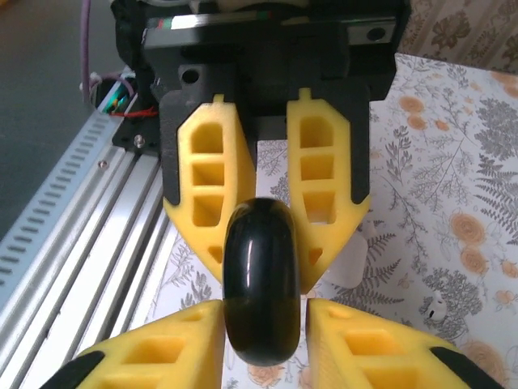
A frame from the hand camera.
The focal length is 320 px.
In the wrist camera image, the vertical offset of the pod at pixel (261, 284) from the gripper's pointing line is 0.019 metres up.
The lateral shift required before the jaws line up with the pod at pixel (261, 284) is 0.001 metres left.
From the viewpoint of this photo, the pod at pixel (261, 284) is 0.077 metres away.
